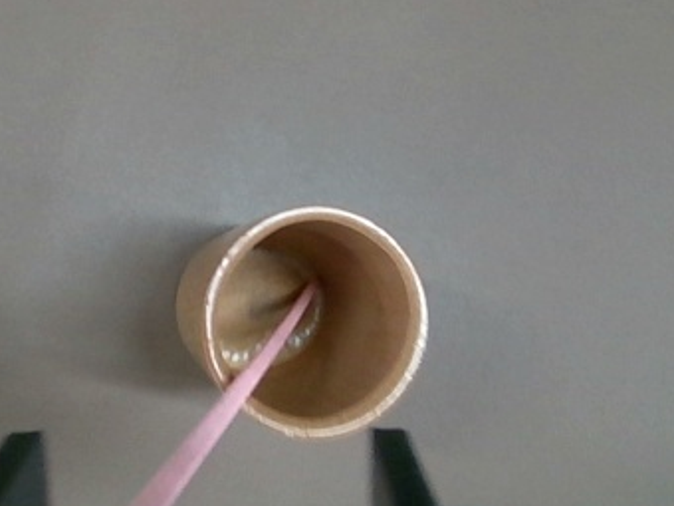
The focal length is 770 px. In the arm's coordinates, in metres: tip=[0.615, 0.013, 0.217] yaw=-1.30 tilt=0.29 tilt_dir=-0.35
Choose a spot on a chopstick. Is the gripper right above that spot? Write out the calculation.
Chopstick: at (215, 429)
Going straight down, the gripper lands at: (159, 359)
Gap right in the image ≈ 0.009 m
Gap up in the image ≈ -0.005 m
Image right, in the arm's axes = (cos(yaw), sin(yaw)) = (cos(-1.30), sin(-1.30)) = (0.267, -0.964)
Image up, in the arm's axes = (-sin(yaw), cos(yaw)) = (0.964, 0.267)
Move = gap right * image right + gap up * image up = 0.009 * (0.267, -0.964) + (-0.005) * (0.964, 0.267) = (-0.002, -0.010) m
New position = tip + move = (0.615, 0.013) + (-0.002, -0.010) = (0.613, 0.003) m
Distance to move = sqrt((-0.002)^2 + (-0.010)^2) = 0.010 m
Lined up (within 0.02 m)? 0.010 < 0.02, so yes
